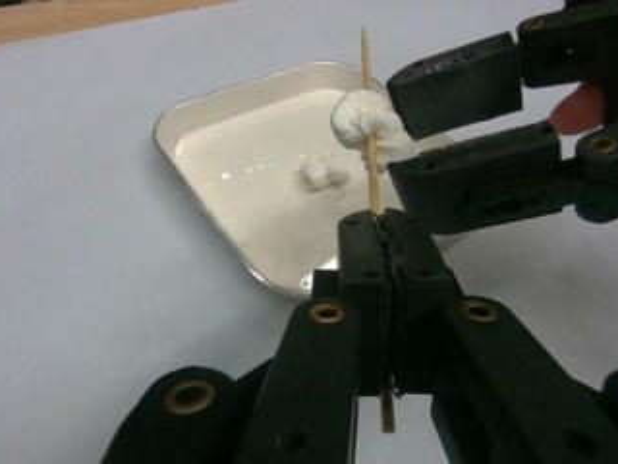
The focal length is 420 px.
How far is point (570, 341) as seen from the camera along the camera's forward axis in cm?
19.7

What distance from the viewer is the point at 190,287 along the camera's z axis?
20.2cm

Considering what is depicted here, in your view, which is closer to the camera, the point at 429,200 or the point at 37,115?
the point at 429,200

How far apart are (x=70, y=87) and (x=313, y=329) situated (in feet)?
0.951

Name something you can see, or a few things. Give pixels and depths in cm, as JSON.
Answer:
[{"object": "wooden skewer", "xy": [371, 149], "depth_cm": 10.7}, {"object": "white tray", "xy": [217, 115], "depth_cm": 26.7}]

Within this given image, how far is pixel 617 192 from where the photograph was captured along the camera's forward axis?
0.087 m

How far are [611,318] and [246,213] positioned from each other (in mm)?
200

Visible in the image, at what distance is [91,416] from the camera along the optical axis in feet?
0.541

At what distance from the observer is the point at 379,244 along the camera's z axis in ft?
0.292

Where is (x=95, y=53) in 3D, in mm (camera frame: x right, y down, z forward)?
(-153, -129, 312)

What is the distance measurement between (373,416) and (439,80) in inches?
5.18

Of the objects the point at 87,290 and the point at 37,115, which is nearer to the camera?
the point at 87,290

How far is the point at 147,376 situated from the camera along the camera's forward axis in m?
0.175

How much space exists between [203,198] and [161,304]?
65 millimetres

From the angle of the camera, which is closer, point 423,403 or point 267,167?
point 423,403

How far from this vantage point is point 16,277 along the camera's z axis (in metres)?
0.199

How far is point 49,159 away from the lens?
0.245 metres

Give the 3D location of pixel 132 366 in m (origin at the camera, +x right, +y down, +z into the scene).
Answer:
(-0.072, 0.055, 0.178)
